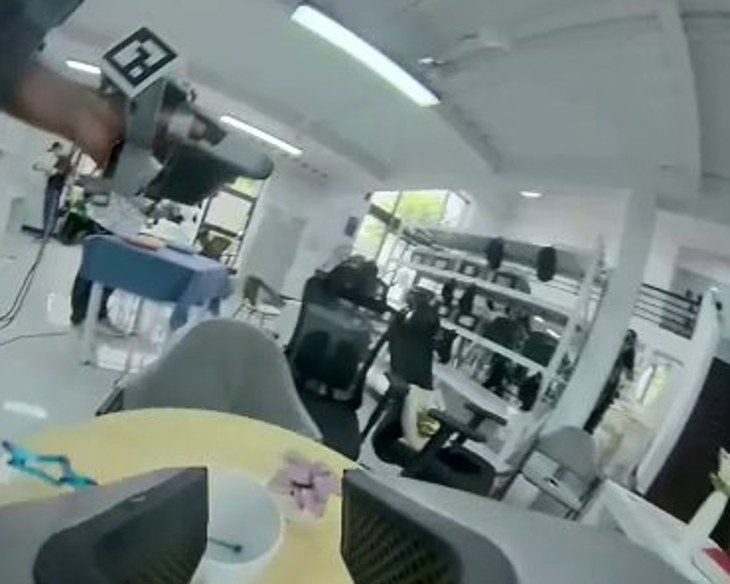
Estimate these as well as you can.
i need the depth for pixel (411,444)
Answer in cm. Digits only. 128.5
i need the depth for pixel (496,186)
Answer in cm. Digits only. 343.0
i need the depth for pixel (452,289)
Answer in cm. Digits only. 272.5
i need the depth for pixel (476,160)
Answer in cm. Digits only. 327.9
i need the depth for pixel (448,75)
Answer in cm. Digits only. 230.6
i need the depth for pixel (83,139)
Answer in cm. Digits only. 16.8
